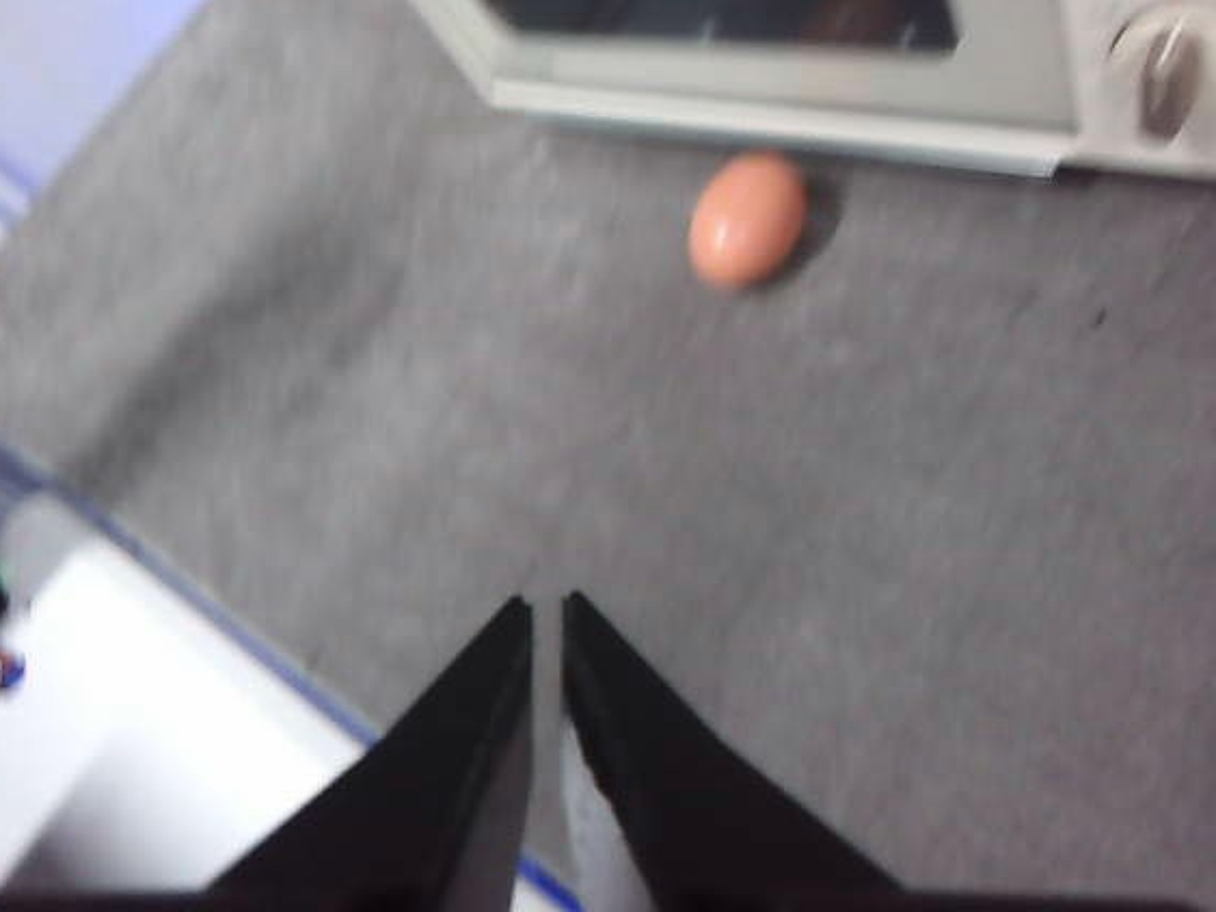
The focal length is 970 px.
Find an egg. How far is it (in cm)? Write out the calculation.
Location: (752, 208)
Edge pixels: (710, 284), (785, 158)
Size in pixels = √((785 − 710)² + (284 − 158)²) = 147 px
Actual size ≈ 6.0 cm
Distance = focal length × actual size ÷ size in pixels = 970 × 6.0 ÷ 147 = 39.6 cm
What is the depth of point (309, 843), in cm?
7.1
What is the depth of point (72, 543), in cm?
52.6
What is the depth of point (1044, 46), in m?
0.302
